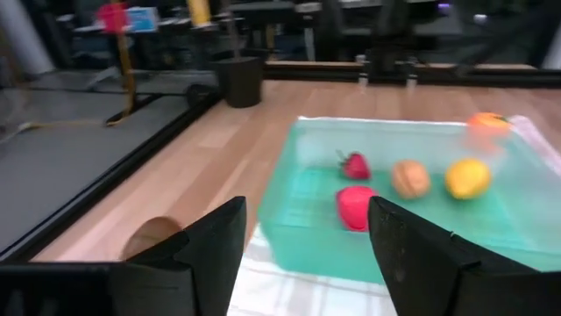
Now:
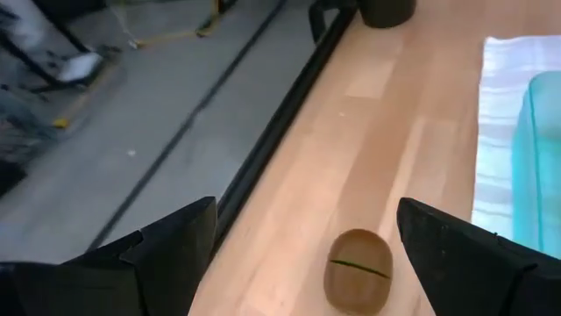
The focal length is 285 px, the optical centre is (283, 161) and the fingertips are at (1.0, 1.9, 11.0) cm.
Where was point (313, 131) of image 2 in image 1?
[161, 167]
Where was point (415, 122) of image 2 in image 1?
[242, 161]
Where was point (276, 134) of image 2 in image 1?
[125, 168]
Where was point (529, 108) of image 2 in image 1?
[287, 148]
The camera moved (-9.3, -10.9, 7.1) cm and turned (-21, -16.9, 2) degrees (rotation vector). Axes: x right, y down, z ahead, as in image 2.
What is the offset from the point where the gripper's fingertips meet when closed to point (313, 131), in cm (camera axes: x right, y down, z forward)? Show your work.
Match in image 1: (161, 167)
Lens distortion: small
With the camera's turn undone = (161, 167) rotated by (21, 16.9, -2) degrees = (247, 64)
Parallax in y = 64 - 131 = -67 px
Pixels from centre = 64 - 161 = -97 px
Depth = (focal length · move down - pixels from centre · move ahead) / parallax = (285 · (-10.9) - (-97) · 7.1) / (-67) = (-3106.5 - (-688.7)) / (-67) = -2417.8 / (-67) = 36.1 cm
Right of the camera = (x - centre x) · depth / focal length = (313 - 283) · 36.1 / 285 = 3.8 cm
Down from the camera = (y - centre y) · depth / focal length = (131 - 161) · 36.1 / 285 = -3.8 cm
From the fingertips = (right, down, depth) - fingertips = (3.8, -3.8, 36.1) - (1.0, 1.9, 11.0) = (2.8, -5.7, 25.1) cm
If I closed now, would that point be between the fingertips? no
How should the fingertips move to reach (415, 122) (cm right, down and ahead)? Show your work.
Match in image 1: (242, 161)
Lens distortion: small
With the camera's turn undone = (242, 161) rotated by (21, 16.9, -2) degrees = (326, 51)
Parallax in x = 326 - 415 = -89 px
Pixels from centre = 326 - 283 = 43 px
Depth = (focal length · move right - pixels from centre · move ahead) / parallax = (285 · (-9.3) - 43 · 7.1) / (-89) = (-2650.5 - 305.3) / (-89) = -2955.8 / (-89) = 33.2 cm
Right of the camera ≈ 15.7 cm
Down from the camera ≈ -4.5 cm
From the fingertips = (right, down, depth) - fingertips = (15.7, -4.5, 33.2) - (1.0, 1.9, 11.0) = (14.7, -6.4, 22.2) cm
If I closed now, would that point be between the fingertips? no
